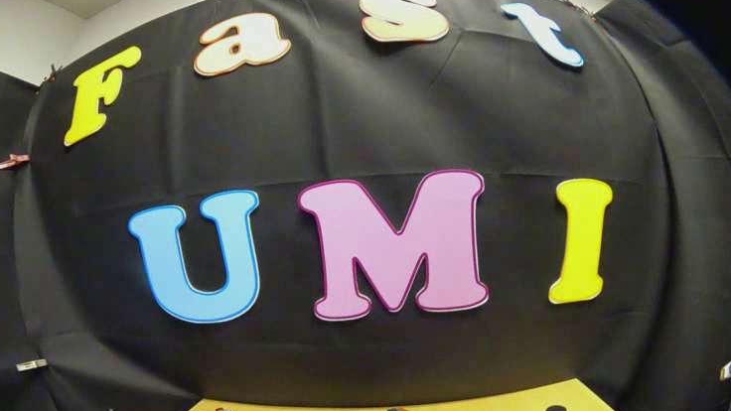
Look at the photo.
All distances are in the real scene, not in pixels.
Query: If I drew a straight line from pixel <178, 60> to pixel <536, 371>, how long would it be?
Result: 125.6 centimeters
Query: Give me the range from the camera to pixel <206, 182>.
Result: 61.5 centimeters
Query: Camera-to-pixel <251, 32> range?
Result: 64.2 centimeters
